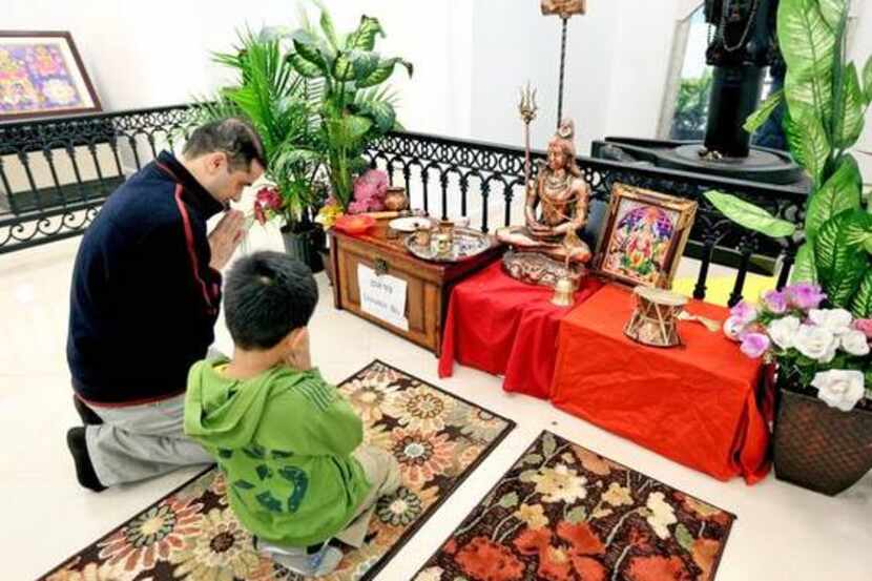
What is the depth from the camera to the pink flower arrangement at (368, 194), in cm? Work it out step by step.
Opposite edges: (368, 168), (368, 212)
Actual span parallel to the image plane ≈ 23.9 cm
Apparent span = 212 - 168 = 44 px
Focal length ≈ 530 px
Depth = focal length × actual span / apparent span = 530 × 23.9 / 44 = 287.9 cm
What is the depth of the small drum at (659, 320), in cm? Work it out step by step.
Opposite edges: (663, 289), (649, 346)
Actual span parallel to the image plane ≈ 19.8 cm
Apparent span = √((663 - 649)² + (346 - 289)²) = 59 px
Depth = focal length × actual span / apparent span = 530 × 19.8 / 59 = 177.9 cm
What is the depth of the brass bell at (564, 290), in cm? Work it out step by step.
Opposite edges: (563, 277), (563, 307)
Actual span parallel to the image plane ≈ 11.7 cm
Apparent span = 307 - 277 = 30 px
Depth = focal length × actual span / apparent span = 530 × 11.7 / 30 = 206.7 cm
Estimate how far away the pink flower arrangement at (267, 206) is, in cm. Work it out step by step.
Opposite edges: (267, 184), (267, 221)
Actual span parallel to the image plane ≈ 21.1 cm
Apparent span = 221 - 184 = 37 px
Depth = focal length × actual span / apparent span = 530 × 21.1 / 37 = 302.2 cm
